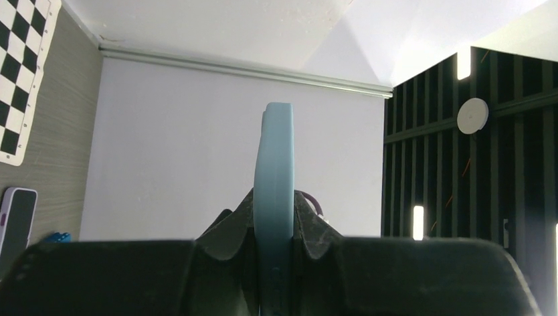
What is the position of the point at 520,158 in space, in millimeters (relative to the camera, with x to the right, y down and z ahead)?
(1383, 2, 1633)

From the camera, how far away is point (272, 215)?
86mm

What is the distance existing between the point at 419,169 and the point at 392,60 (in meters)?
1.961

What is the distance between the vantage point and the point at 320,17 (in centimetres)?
64.2

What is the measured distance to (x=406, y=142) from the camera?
2677 mm

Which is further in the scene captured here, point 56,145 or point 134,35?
point 134,35

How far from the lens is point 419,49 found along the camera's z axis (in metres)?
0.761

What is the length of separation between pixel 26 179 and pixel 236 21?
0.531 metres

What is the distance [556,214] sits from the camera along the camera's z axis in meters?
1.503

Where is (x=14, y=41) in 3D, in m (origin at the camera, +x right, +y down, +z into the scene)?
(-0.424, -0.187, 0.459)

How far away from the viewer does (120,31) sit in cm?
74.2

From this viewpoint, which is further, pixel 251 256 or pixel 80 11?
pixel 80 11

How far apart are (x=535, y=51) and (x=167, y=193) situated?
3.978 feet

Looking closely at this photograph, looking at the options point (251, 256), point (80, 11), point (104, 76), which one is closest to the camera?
point (251, 256)

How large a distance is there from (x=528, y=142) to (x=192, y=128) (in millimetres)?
1845

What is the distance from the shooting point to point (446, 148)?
7.398 ft

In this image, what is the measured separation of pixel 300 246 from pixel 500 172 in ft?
7.133

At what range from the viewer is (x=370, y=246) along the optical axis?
0.034 metres

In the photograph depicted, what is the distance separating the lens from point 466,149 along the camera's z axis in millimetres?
2109

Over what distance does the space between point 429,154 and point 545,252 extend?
100.8cm

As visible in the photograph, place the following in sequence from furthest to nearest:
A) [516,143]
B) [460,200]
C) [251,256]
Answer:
[460,200], [516,143], [251,256]

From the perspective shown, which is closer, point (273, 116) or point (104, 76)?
point (273, 116)

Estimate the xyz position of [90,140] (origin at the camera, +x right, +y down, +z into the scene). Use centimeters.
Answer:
(-51.3, -4.8, 78.1)
